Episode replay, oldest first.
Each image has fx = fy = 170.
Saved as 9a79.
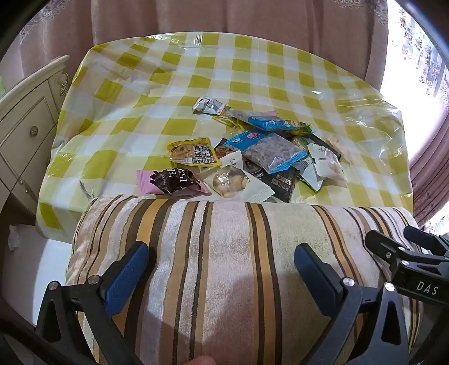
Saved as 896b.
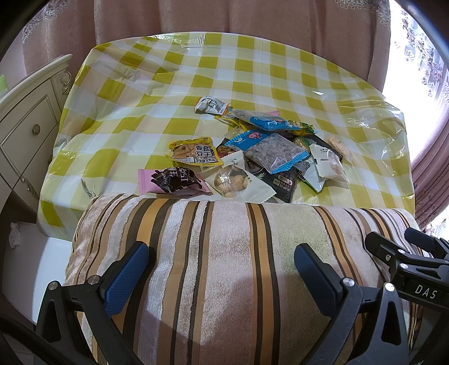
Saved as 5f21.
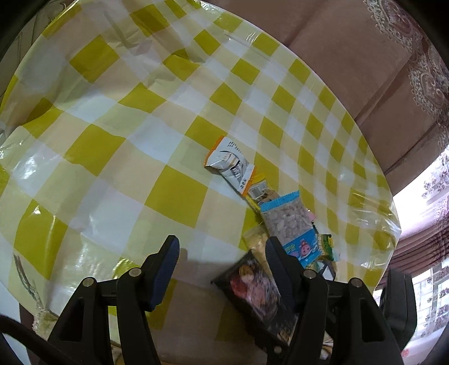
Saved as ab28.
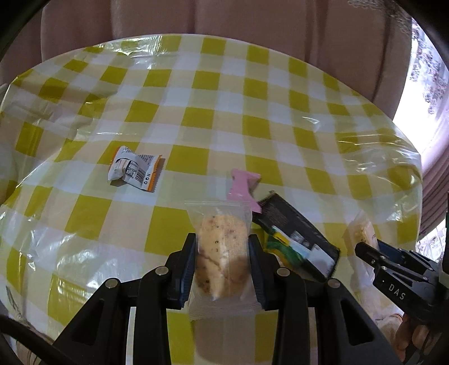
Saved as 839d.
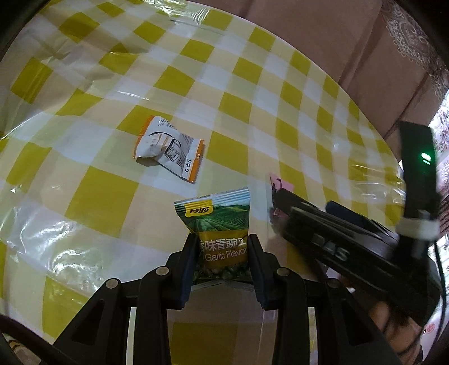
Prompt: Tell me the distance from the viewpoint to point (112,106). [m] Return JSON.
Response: {"result_m": 0.172}

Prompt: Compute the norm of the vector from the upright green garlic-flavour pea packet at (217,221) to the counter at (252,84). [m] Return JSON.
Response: {"result_m": 0.305}

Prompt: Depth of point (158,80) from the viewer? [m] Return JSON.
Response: {"result_m": 0.221}

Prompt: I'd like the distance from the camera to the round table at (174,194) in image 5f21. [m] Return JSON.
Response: {"result_m": 0.178}

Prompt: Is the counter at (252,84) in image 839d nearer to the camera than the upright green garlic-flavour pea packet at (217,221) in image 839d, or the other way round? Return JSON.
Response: {"result": "upright green garlic-flavour pea packet"}

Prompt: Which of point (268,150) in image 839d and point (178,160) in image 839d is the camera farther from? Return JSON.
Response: {"result": "point (268,150) in image 839d"}

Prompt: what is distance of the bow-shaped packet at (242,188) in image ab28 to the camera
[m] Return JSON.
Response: {"result_m": 0.197}

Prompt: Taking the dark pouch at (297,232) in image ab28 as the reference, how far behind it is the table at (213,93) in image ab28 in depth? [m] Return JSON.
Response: {"result_m": 0.141}

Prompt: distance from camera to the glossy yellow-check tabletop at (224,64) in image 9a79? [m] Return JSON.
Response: {"result_m": 0.434}

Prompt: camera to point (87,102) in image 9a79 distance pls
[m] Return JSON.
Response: {"result_m": 0.264}

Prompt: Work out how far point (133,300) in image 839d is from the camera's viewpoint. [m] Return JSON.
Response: {"result_m": 0.062}

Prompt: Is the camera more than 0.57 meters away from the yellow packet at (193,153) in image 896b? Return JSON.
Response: {"result": false}

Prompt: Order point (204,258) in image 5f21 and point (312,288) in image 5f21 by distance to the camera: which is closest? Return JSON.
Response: {"result": "point (312,288) in image 5f21"}

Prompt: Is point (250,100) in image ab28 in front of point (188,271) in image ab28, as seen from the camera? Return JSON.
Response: {"result": false}

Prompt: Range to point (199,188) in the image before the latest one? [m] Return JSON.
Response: {"result_m": 0.215}

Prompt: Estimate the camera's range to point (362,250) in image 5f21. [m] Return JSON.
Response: {"result_m": 0.349}

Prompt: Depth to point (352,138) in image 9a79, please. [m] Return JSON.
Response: {"result_m": 0.360}

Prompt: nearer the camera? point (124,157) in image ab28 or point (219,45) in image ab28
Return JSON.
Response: {"result": "point (124,157) in image ab28"}

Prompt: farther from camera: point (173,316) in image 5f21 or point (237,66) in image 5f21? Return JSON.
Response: {"result": "point (237,66) in image 5f21"}

